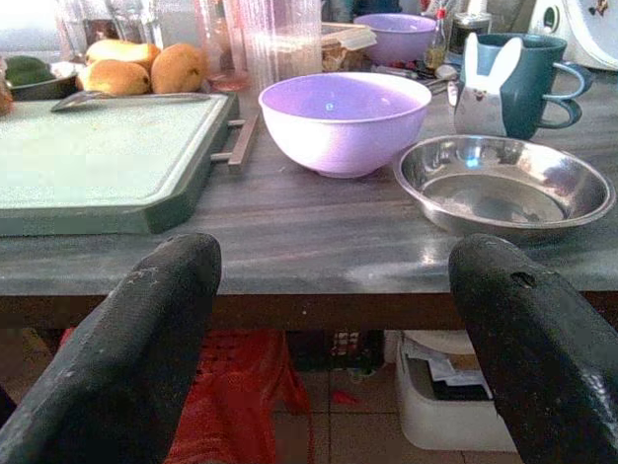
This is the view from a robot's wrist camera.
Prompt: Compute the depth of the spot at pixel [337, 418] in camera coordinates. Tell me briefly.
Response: The spot at pixel [337, 418] sits 89.2 cm from the camera.

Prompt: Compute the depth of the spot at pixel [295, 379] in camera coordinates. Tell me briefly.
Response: The spot at pixel [295, 379] sits 78.1 cm from the camera.

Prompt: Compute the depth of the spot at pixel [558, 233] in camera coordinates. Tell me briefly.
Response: The spot at pixel [558, 233] sits 23.6 cm from the camera.

